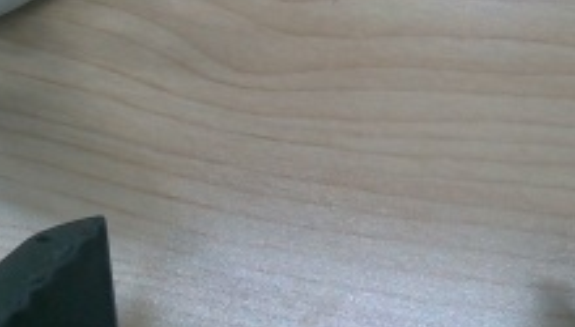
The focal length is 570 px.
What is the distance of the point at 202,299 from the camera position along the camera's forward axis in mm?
104

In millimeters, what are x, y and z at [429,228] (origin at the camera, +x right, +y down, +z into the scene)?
(28, 13, 111)

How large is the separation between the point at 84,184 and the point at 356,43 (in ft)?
0.227

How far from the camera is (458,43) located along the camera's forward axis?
13.6cm

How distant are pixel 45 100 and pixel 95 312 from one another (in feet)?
0.218

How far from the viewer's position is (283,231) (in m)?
0.111

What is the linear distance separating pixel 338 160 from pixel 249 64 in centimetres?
3.3

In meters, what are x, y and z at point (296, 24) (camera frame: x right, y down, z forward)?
(0.002, -0.033, 0.141)

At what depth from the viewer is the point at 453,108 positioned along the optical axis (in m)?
0.126

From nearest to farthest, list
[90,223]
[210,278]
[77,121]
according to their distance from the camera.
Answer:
[90,223]
[210,278]
[77,121]

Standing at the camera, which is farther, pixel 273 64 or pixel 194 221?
pixel 273 64

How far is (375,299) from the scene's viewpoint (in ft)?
0.339

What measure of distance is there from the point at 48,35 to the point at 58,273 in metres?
0.087

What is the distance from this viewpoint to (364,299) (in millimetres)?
103

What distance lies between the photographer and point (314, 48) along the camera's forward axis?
0.449 ft

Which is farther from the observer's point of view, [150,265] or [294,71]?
[294,71]

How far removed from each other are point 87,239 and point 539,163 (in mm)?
90

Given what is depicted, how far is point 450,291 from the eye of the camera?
0.340 ft

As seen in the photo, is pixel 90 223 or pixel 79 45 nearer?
pixel 90 223

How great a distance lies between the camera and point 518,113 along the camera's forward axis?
12.5 centimetres

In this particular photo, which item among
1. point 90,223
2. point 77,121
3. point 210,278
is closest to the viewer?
point 90,223

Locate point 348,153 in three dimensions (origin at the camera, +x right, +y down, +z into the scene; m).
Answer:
(0.013, -0.002, 0.121)

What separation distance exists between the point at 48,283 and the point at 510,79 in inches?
4.19
